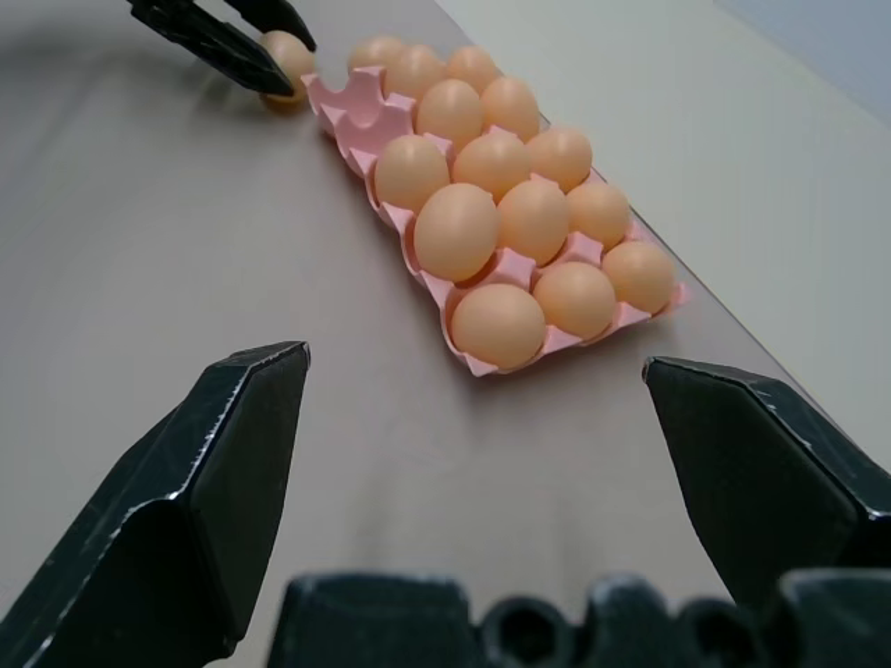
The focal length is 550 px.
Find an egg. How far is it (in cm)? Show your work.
Position in the image: (499, 327)
Endpoints: (458, 305), (542, 343)
Size in pixels = √((542 - 458)² + (343 - 305)²) = 92 px
Actual size ≈ 4.2 cm
Depth = focal length × actual size / size in pixels = 550 × 4.2 / 92 = 25.1 cm
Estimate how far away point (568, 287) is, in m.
0.262
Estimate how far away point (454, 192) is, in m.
0.267
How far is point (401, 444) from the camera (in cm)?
24.7
